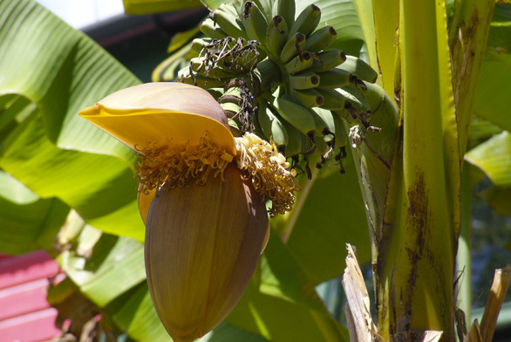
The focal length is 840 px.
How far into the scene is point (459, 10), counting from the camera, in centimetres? approximately 136.3 cm
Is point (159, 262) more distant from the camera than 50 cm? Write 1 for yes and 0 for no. 1
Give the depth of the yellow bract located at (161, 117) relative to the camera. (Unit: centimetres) approximately 100.9 cm
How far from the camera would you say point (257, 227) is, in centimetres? approximately 104.1 cm
